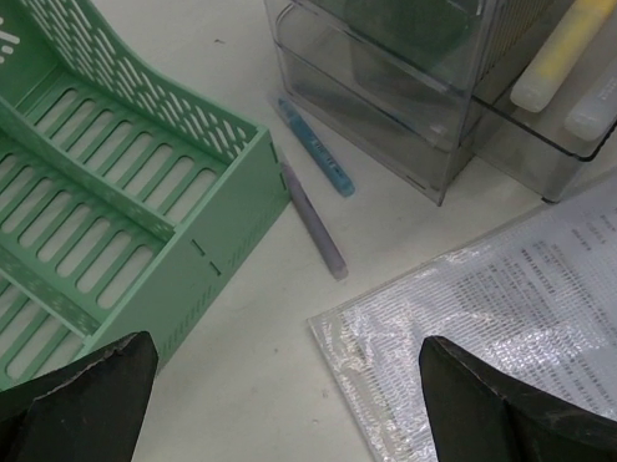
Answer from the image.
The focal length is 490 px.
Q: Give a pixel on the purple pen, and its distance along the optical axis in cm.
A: x=313, y=221, 36.2cm
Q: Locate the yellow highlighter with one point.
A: x=562, y=50
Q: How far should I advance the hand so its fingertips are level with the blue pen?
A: 24.9cm
